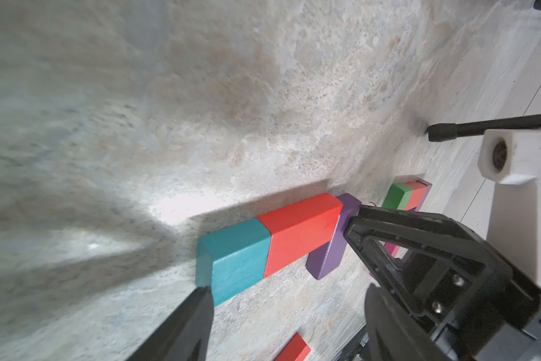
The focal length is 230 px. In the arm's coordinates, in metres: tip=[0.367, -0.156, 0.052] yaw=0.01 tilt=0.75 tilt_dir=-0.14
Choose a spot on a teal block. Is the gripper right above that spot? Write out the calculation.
Teal block: pixel (238, 255)
Spot straight below the gripper: (257, 258)
Gap right in the image ≈ -0.010 m
Gap up in the image ≈ 0.010 m
Image right, in the arm's axes = (cos(yaw), sin(yaw)) = (cos(0.01), sin(0.01)) = (1.000, 0.010)
Image up, in the arm's axes = (-sin(yaw), cos(yaw)) = (-0.010, 1.000)
Move = gap right × image right + gap up × image up = -0.010 × (1.000, 0.010) + 0.010 × (-0.010, 1.000) = (-0.010, 0.010) m
Goal = tip + move = (0.367, -0.156) + (-0.010, 0.010) = (0.357, -0.146) m
Distance to move = √((-0.010)² + 0.010²) = 0.014 m
Lined up (within 0.02 m)? 0.014 < 0.02, so yes
